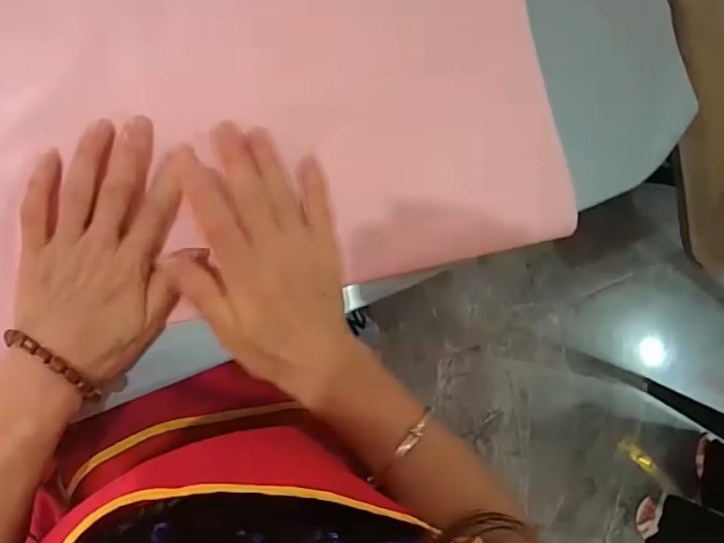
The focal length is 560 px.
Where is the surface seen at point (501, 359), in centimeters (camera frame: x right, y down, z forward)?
(27.8, 16.9, 106.7)

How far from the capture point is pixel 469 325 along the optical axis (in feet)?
3.313

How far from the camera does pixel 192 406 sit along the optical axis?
357 millimetres

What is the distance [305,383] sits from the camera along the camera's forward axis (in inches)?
12.16

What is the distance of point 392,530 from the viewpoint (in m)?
0.212

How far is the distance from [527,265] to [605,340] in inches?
11.32

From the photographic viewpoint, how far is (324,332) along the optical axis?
0.314 meters

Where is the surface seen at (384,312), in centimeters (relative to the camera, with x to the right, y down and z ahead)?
(3.9, 7.1, 95.8)

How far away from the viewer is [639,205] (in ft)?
3.647

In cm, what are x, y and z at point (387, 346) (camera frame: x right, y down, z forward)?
(4.6, 13.0, 96.2)

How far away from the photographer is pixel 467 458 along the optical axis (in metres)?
0.350

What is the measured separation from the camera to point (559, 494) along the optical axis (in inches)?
47.96

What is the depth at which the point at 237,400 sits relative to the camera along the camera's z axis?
0.362 meters
